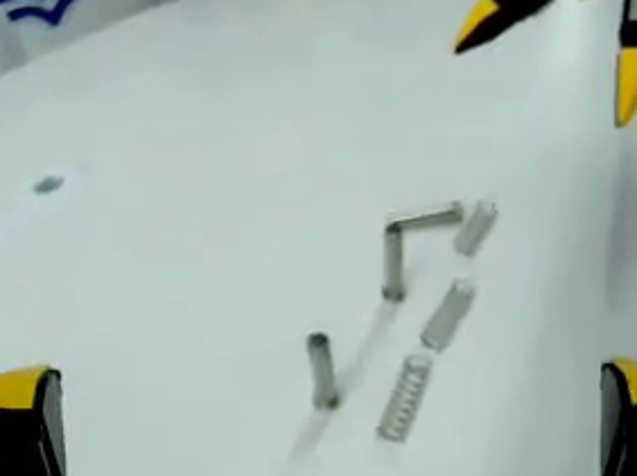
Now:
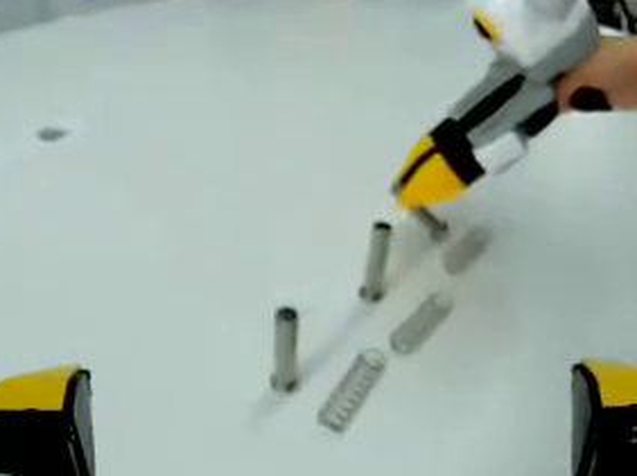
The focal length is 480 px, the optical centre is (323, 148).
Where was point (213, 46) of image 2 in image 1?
[188, 58]
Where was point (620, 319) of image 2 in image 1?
out of view
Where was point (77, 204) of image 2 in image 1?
[86, 255]
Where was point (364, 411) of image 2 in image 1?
[419, 418]
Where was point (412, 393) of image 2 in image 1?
[452, 389]
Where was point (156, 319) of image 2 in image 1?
[189, 361]
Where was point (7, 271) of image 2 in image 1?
[33, 340]
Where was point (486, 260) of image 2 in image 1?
[500, 231]
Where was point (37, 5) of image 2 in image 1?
[6, 49]
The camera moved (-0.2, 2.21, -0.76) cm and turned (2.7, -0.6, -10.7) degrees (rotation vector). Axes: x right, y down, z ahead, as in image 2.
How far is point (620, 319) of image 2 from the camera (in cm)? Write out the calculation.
Same point in image 1: out of view, so can't triangulate
Estimated depth ≈ 28.8 cm
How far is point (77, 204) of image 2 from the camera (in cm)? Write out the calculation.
Same point in image 1: (86, 255)
Lens distortion: too large to triangulate
Estimated depth ≈ 36.9 cm
